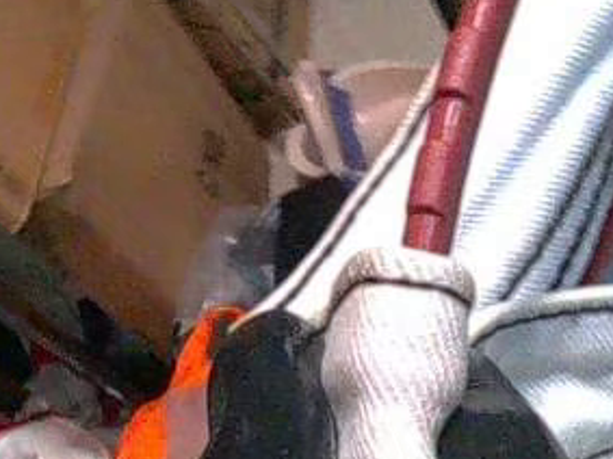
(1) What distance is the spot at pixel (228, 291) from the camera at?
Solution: Close to 100 cm.
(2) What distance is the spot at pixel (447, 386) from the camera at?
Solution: Close to 8 cm.
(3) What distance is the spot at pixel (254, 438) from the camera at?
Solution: Close to 7 cm.
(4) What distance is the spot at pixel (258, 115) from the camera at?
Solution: Close to 136 cm.
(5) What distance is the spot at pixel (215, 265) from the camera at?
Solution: Close to 103 cm.
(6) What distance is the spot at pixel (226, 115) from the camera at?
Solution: Close to 125 cm.
